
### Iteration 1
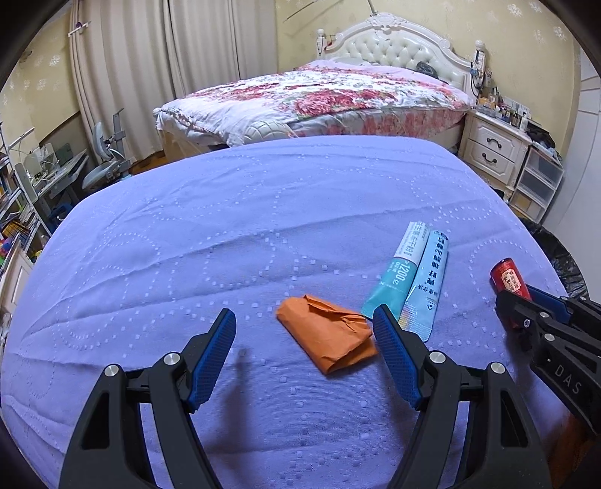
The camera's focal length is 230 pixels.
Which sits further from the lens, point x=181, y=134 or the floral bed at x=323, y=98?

point x=181, y=134


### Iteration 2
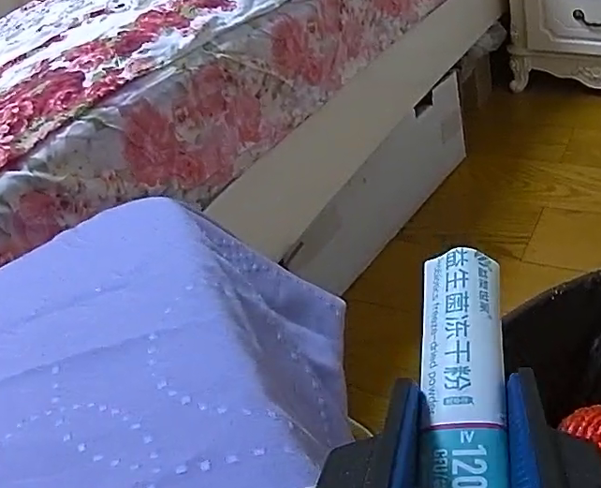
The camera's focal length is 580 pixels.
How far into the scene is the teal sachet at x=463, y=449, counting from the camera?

around 98 mm

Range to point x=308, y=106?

around 875 mm

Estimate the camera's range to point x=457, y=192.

around 1300 mm

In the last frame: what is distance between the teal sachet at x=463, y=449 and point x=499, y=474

around 9 mm

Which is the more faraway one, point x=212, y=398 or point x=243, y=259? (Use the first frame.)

point x=243, y=259

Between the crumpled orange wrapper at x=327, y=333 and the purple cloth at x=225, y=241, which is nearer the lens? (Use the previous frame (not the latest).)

the crumpled orange wrapper

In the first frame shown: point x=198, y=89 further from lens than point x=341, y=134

yes

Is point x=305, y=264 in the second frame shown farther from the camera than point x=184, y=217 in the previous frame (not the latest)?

yes

